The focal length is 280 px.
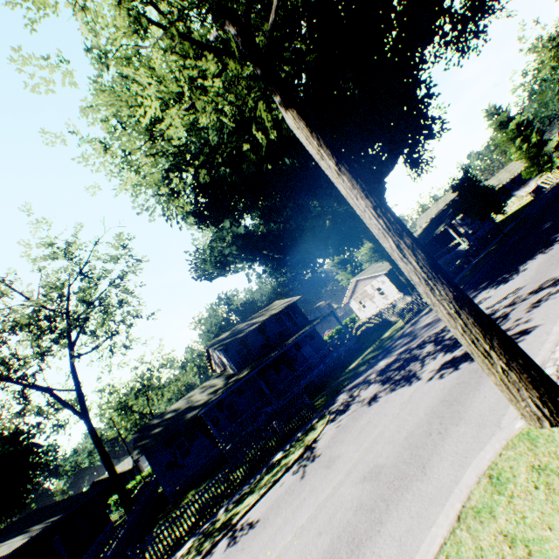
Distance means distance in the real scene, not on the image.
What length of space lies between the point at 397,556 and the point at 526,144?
60.4 meters

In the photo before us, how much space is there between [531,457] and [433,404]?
4.04 meters

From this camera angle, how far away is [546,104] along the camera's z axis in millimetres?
64438

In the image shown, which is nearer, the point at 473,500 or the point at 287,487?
the point at 473,500

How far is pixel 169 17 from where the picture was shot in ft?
20.8

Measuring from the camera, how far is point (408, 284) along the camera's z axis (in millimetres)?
26469

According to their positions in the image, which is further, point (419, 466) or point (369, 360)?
point (369, 360)

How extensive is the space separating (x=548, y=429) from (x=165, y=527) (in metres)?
15.5

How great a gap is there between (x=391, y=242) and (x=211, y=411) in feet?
82.9

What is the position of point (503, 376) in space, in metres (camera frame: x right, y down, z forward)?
(4.36, 1.89, 5.43)

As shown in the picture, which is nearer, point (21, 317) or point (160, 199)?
point (160, 199)

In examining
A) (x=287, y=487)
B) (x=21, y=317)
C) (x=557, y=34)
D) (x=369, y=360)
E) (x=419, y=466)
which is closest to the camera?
(x=419, y=466)

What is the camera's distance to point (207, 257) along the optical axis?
26.6 meters

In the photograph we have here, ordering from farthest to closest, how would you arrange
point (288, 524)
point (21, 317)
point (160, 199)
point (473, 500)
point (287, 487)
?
point (21, 317)
point (160, 199)
point (287, 487)
point (288, 524)
point (473, 500)

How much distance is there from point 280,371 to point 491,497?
84.1 feet

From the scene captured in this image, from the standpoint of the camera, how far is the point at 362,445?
9672 millimetres

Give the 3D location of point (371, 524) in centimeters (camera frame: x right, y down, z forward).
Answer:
(203, 541, 617)

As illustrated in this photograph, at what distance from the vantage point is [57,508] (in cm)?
2339

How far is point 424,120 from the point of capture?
94.5 feet

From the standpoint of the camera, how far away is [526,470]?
15.5 ft

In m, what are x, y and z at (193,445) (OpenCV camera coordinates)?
(-7.51, 14.52, 24.39)

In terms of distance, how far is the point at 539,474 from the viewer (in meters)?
4.52

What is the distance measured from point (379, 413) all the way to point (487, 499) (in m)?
6.40
